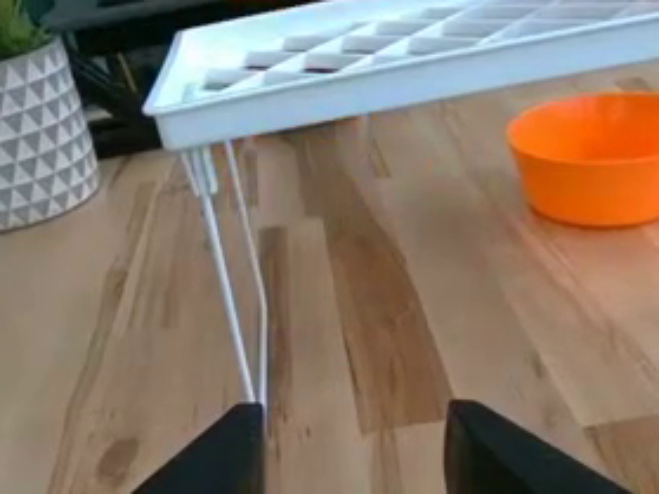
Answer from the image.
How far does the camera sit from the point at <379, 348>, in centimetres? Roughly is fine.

approximately 38 cm

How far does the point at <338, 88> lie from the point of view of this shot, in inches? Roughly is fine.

approximately 10 in

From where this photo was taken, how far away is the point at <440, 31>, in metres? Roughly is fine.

approximately 0.32 m

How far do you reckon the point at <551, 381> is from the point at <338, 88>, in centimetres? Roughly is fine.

approximately 17 cm

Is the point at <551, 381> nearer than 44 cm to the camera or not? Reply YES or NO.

YES

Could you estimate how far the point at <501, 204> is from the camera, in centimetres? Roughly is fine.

approximately 51 cm

